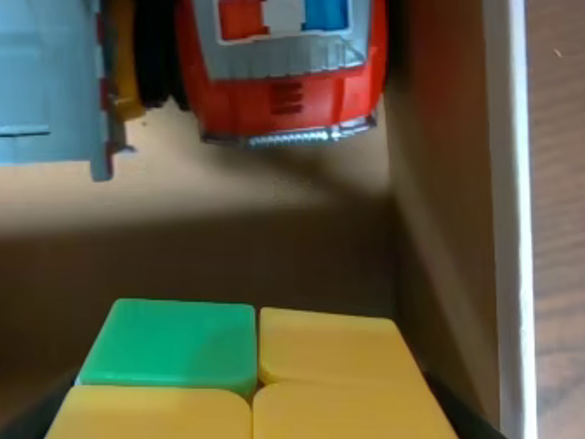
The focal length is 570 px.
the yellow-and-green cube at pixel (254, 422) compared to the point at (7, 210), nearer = the yellow-and-green cube at pixel (254, 422)
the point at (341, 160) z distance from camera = 7.8 inches
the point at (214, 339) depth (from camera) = 3.5 inches
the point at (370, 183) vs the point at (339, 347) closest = the point at (339, 347)
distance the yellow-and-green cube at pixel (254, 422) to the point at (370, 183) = 5.5 inches
